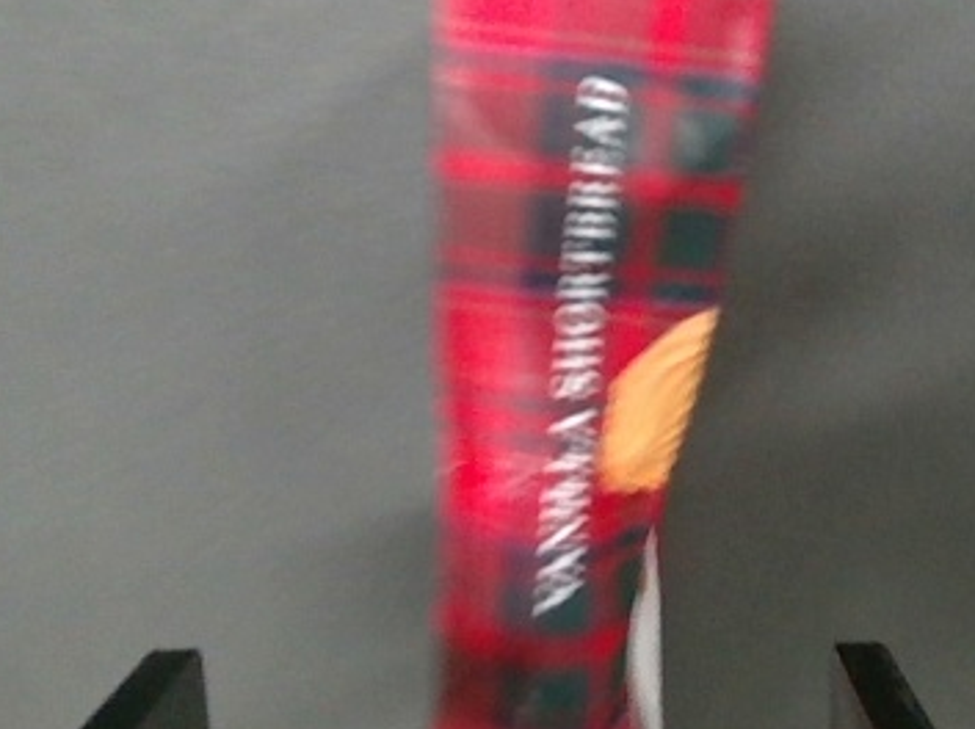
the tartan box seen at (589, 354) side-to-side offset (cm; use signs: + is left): -1.2
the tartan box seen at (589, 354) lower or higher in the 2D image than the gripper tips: higher
